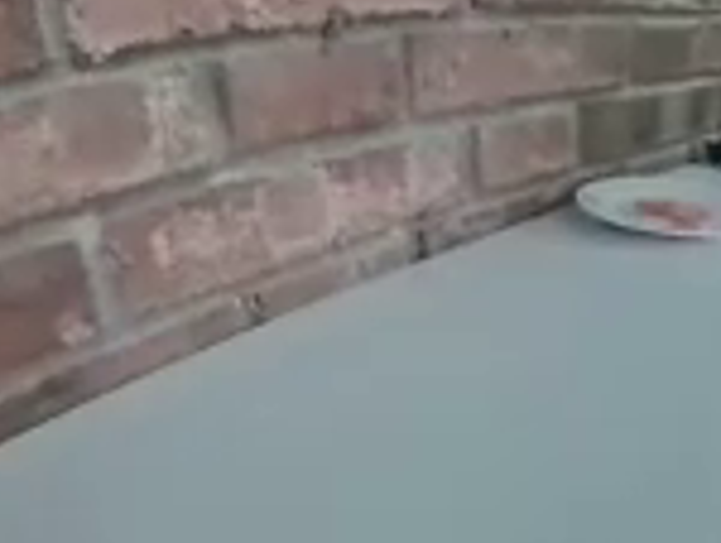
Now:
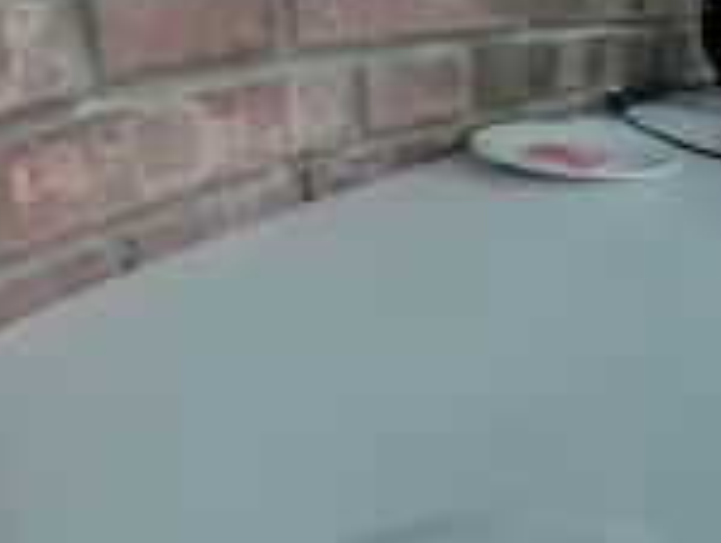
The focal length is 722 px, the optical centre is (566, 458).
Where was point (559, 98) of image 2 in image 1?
[662, 149]
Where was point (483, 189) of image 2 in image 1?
[588, 248]
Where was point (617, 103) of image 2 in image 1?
[719, 152]
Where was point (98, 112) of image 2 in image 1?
[232, 181]
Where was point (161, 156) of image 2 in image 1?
[289, 219]
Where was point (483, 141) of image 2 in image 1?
[589, 198]
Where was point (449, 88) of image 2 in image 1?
[556, 146]
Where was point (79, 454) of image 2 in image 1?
[219, 509]
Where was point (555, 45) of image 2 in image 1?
[658, 99]
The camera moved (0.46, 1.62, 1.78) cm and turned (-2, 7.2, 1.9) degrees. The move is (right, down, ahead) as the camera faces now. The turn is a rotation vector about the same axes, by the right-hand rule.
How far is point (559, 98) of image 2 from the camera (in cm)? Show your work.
Match in image 1: (662, 149)
Lens distortion: too large to triangulate
Depth by eye ≈ 61.0 cm
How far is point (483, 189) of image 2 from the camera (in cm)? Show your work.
Match in image 1: (588, 248)
Lens distortion: too large to triangulate
Depth by eye ≈ 43.8 cm
